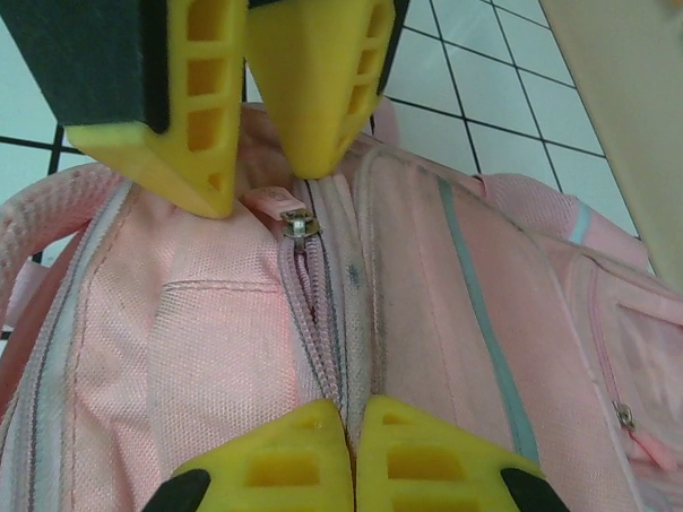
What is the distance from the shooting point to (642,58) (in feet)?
1.619

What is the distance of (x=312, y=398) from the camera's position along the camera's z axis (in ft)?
0.308

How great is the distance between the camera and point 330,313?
104mm

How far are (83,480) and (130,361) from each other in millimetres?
25

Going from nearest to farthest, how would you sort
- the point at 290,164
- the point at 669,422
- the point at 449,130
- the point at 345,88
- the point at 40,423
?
the point at 40,423, the point at 345,88, the point at 290,164, the point at 669,422, the point at 449,130

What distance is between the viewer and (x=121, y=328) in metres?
0.105

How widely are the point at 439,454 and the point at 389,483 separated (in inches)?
0.53

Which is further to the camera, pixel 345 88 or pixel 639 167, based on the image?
pixel 639 167

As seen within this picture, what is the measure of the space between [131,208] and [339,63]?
7.1cm

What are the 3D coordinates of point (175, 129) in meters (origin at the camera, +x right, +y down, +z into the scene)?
(-0.033, -0.025, 0.089)

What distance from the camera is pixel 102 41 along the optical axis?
0.253ft

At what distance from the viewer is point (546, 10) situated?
58.6 cm

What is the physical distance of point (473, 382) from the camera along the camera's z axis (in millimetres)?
146

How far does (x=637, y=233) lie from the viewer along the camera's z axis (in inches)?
17.59

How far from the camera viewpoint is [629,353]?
0.269m

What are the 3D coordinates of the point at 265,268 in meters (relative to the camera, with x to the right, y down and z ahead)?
(-0.019, 0.003, 0.114)

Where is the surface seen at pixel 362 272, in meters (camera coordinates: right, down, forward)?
(0.005, 0.004, 0.117)

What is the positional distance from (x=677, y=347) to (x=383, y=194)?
259mm

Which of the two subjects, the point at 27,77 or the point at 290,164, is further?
the point at 27,77

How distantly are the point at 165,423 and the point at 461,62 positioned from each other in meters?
0.439

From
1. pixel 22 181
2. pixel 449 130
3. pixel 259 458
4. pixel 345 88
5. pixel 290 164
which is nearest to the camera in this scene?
pixel 259 458

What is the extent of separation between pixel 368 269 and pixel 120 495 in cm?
8.0

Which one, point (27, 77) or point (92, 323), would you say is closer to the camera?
point (92, 323)
